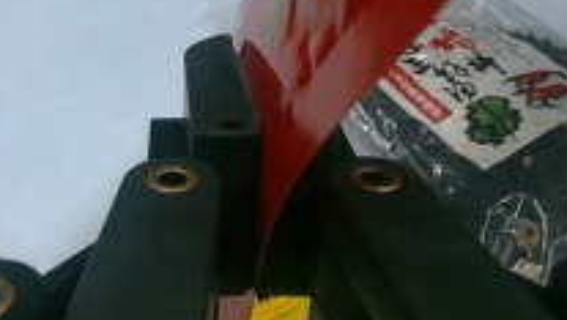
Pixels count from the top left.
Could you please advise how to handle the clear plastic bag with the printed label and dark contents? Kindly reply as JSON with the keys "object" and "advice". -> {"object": "clear plastic bag with dark contents", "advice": "Grip it gently by an edge and lift it slowly, so that the thin plastic does not tear and the contents are not crushed."}
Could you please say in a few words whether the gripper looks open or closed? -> Closed on a thin item.
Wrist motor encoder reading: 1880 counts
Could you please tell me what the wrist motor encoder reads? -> The wrist motor encoder reads 1880 counts.
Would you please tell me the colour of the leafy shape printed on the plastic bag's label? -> The leafy shape on the label is green.
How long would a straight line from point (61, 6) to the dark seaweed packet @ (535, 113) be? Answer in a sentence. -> The straight-line distance between point (61, 6) and the dark seaweed packet @ (535, 113) is 0.29m.
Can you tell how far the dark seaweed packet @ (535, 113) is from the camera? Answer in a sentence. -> The dark seaweed packet @ (535, 113) has a depth from the camera of 0.32m.
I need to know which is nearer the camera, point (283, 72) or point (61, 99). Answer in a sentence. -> Looking at point (283, 72) and point (61, 99), what sits nearer the lens is point (283, 72).
